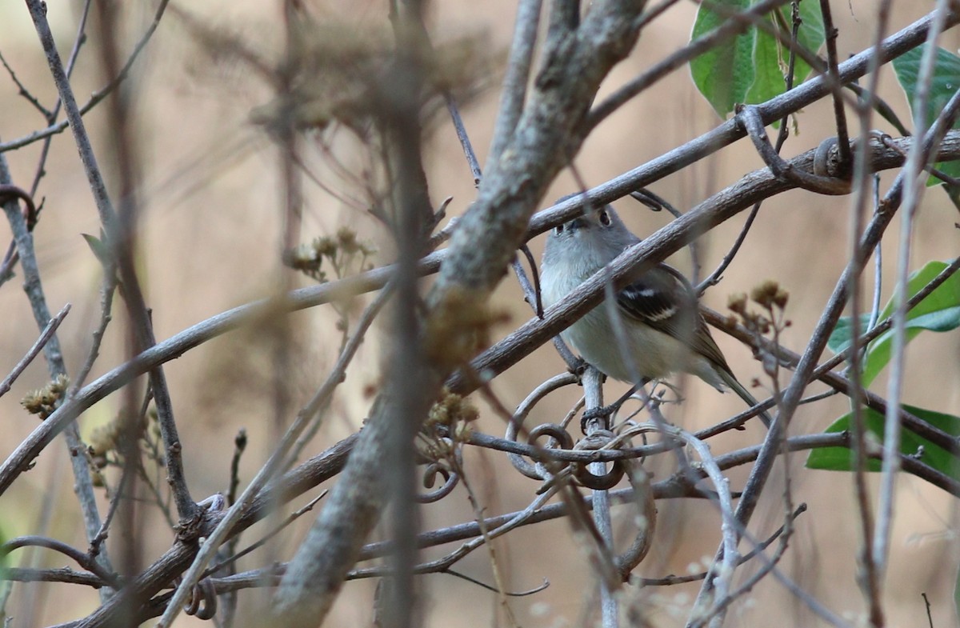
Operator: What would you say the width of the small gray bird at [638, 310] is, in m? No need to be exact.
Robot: 0.04
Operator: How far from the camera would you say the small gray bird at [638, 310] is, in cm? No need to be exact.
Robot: 50
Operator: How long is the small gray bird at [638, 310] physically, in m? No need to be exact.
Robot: 0.10
